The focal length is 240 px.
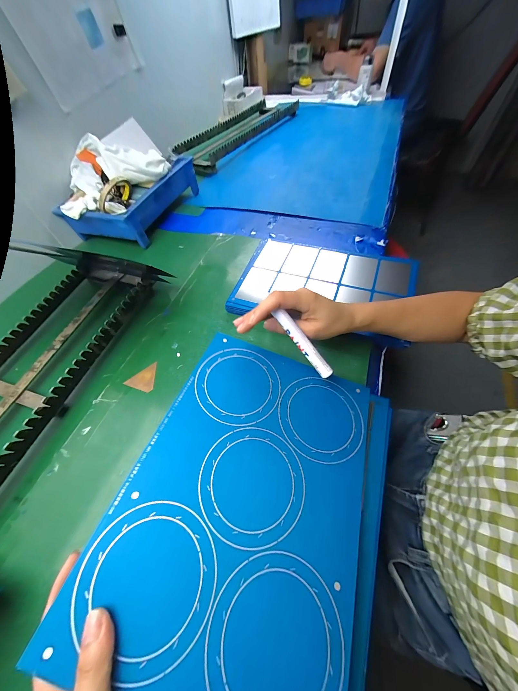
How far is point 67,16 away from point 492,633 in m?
1.068

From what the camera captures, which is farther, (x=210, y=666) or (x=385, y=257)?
(x=385, y=257)

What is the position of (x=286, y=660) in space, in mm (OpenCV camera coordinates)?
(20, 225, 175)

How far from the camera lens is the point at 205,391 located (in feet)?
0.923

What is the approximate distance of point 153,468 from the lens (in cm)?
22.8

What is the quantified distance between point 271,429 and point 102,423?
24.8 centimetres

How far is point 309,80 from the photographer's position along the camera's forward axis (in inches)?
48.26

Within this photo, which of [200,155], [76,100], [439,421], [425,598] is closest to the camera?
[425,598]

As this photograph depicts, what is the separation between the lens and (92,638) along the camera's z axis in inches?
6.40

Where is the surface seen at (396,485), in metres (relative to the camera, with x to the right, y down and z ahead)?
(0.197, 0.201, 0.352)

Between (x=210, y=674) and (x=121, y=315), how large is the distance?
1.383ft

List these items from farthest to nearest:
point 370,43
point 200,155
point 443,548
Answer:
point 370,43 > point 200,155 > point 443,548

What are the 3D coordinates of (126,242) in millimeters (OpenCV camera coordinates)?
(-320, -248, 592)

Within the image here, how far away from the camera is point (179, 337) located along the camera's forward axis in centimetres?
41.7

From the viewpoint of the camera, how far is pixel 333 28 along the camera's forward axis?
1.514m

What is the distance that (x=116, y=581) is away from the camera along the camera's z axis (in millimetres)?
185

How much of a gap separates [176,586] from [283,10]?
1.752 m

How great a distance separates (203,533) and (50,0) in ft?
3.016

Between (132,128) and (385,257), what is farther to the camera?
(132,128)

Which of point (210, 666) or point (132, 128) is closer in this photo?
point (210, 666)

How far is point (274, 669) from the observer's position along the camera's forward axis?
0.171 m

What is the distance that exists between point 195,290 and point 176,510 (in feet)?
1.195

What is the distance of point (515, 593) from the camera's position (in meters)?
0.159
